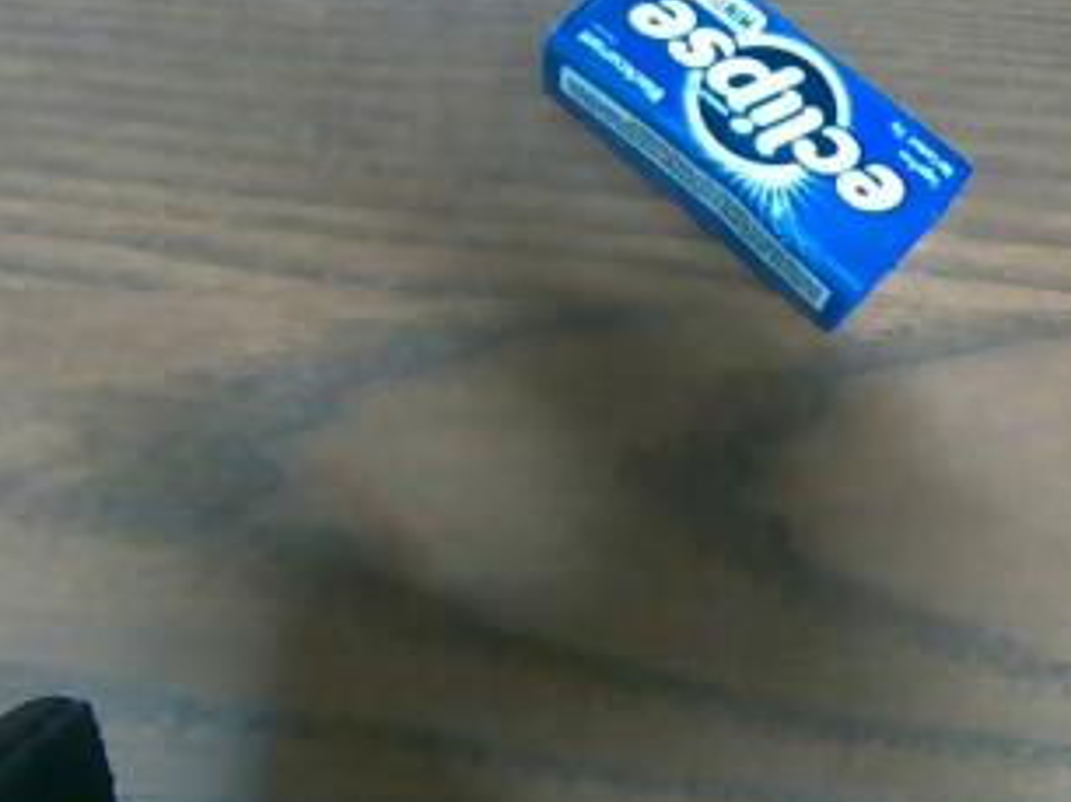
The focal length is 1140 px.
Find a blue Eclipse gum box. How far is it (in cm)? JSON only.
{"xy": [740, 117], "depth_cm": 20.9}
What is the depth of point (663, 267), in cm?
22.3
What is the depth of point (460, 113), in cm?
23.2
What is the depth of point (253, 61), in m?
0.233
